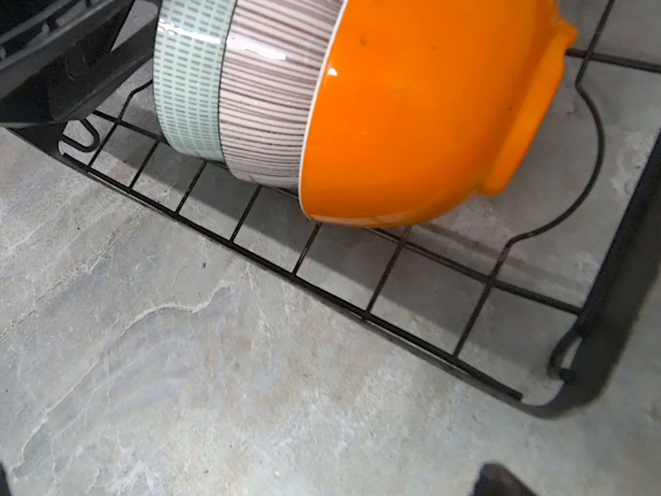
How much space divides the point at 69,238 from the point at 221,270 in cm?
11.6

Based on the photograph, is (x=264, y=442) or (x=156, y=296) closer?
(x=264, y=442)

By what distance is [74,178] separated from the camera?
0.990 feet

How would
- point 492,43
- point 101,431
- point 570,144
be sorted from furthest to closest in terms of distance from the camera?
point 101,431 > point 570,144 > point 492,43

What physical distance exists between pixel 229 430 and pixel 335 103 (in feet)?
0.545

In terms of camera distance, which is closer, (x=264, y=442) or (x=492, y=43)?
(x=492, y=43)

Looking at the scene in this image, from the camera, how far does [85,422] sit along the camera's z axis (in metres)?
0.263

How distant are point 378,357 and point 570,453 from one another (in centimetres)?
7.7

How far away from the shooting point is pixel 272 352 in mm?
244

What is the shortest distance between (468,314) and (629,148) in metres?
0.090

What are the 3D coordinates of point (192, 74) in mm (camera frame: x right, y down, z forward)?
(-50, -57, 163)

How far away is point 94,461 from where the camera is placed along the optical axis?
0.843 feet

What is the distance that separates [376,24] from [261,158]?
0.061 meters

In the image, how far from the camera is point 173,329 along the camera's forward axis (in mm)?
261

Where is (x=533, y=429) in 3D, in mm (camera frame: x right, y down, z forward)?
(76, 65, 211)

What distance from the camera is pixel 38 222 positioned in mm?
304

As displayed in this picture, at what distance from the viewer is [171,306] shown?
0.866 feet

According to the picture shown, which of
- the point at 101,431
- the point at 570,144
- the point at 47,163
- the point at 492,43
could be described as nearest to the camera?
the point at 492,43

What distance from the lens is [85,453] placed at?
25.9 centimetres

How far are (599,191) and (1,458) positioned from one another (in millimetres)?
341

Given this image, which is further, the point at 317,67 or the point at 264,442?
the point at 264,442

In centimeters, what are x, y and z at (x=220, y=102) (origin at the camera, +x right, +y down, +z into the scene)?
(-3.9, -4.7, 16.2)

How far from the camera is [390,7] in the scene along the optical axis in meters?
0.138
